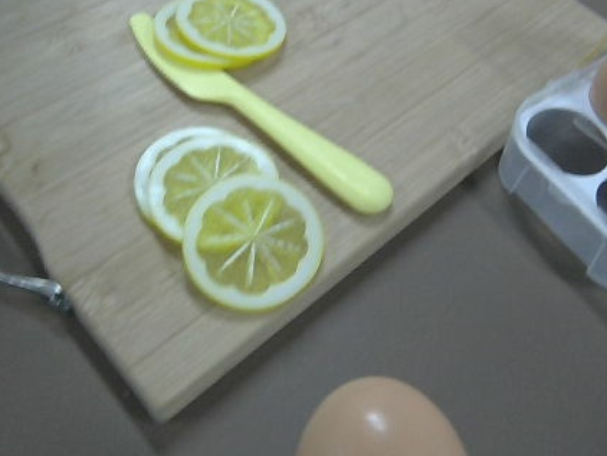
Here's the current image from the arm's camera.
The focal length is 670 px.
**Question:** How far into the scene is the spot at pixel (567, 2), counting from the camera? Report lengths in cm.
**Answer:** 40.2 cm

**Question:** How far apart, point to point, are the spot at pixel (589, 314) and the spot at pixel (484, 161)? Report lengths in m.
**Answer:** 0.093 m

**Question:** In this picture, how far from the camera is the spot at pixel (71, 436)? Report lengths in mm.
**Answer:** 258 mm

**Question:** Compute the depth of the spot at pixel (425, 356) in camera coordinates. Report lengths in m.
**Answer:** 0.285 m

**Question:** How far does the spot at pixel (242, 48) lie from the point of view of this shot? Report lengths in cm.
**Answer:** 34.5 cm

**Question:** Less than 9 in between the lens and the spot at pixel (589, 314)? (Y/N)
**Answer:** N

